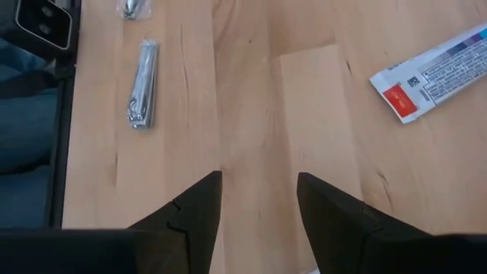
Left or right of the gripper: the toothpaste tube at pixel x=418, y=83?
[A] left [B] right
[B]
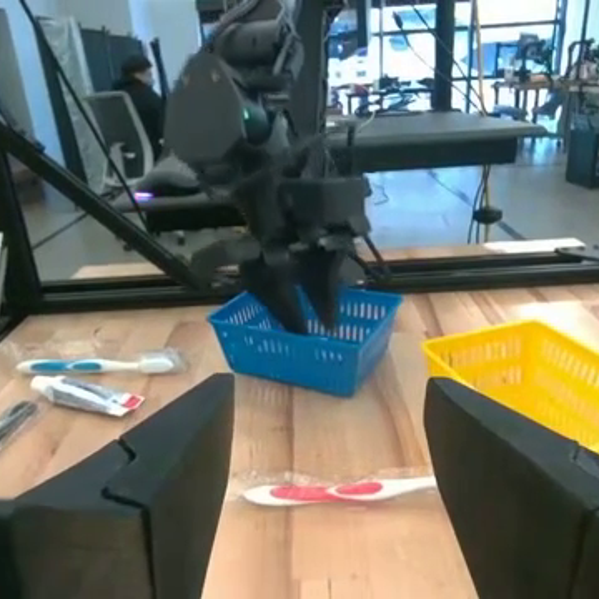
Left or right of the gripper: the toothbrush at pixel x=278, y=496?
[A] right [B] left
[B]
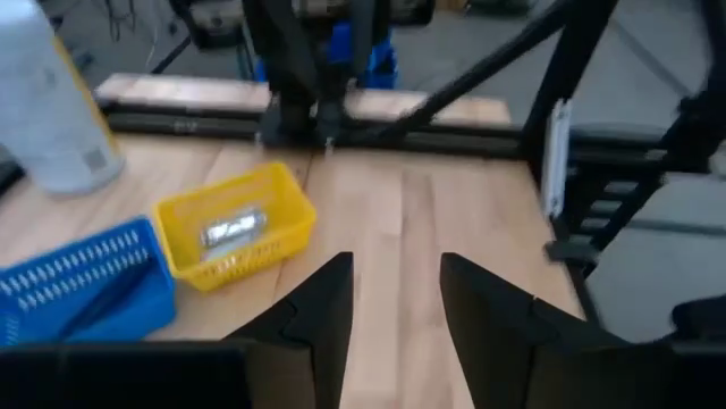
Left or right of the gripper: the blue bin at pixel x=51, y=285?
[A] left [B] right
[A]
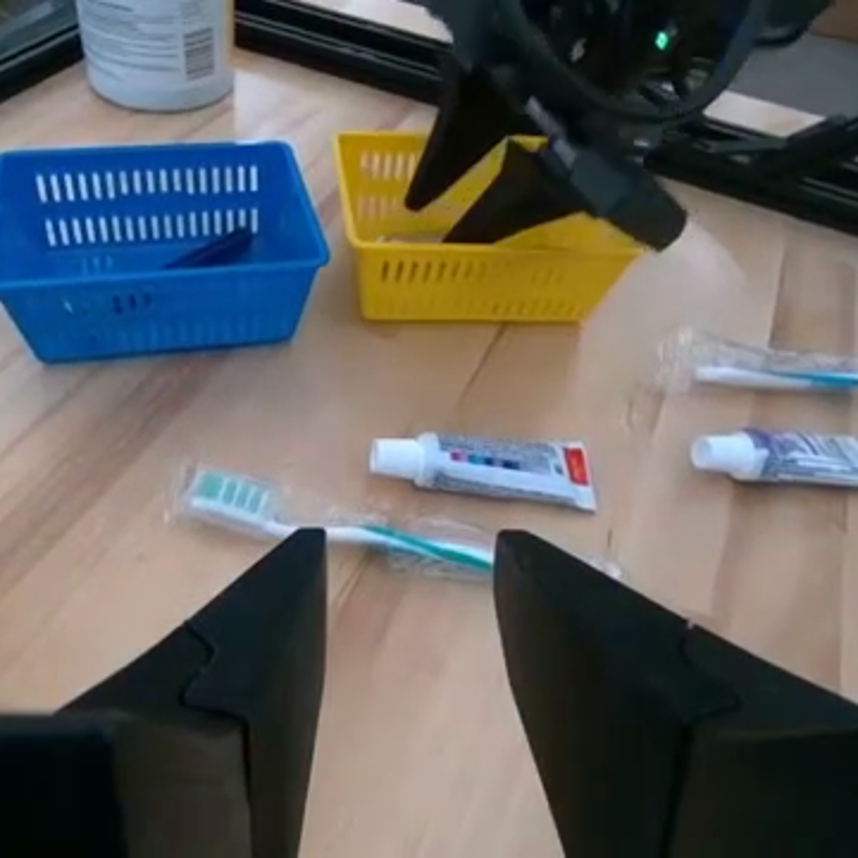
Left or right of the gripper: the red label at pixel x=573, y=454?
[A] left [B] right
[B]
